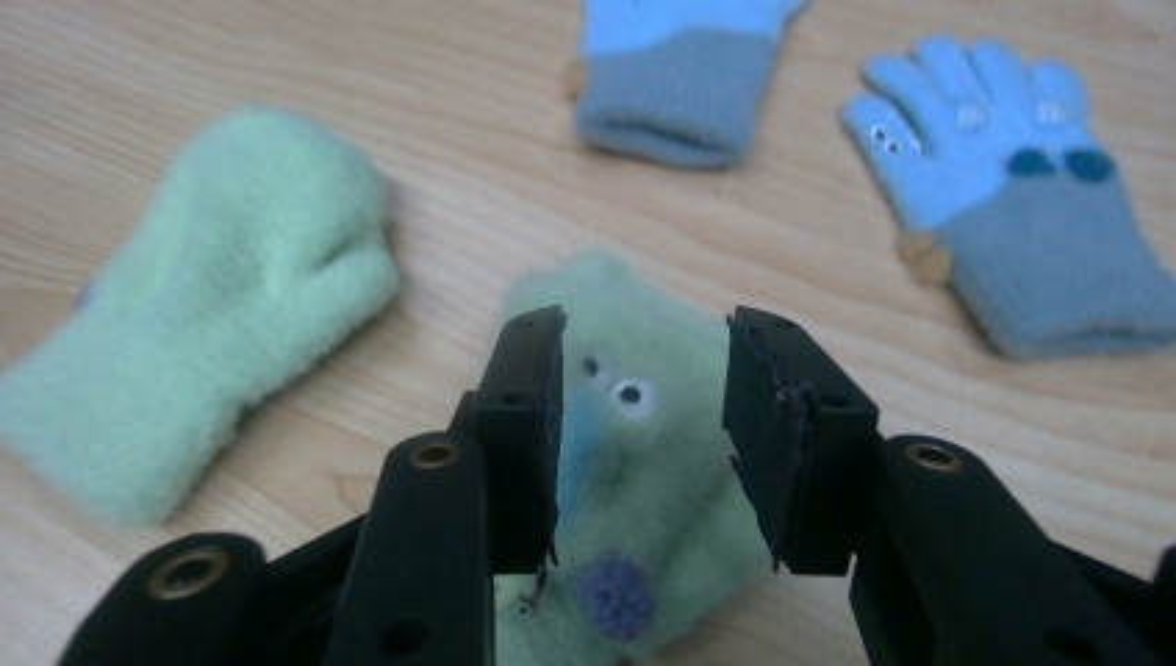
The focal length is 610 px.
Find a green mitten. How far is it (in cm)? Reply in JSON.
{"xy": [251, 270], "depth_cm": 15.7}
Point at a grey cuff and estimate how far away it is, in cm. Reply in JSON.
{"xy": [672, 92], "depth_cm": 19.4}
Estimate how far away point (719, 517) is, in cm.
11.4
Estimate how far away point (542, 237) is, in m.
0.189
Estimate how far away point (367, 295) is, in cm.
16.0
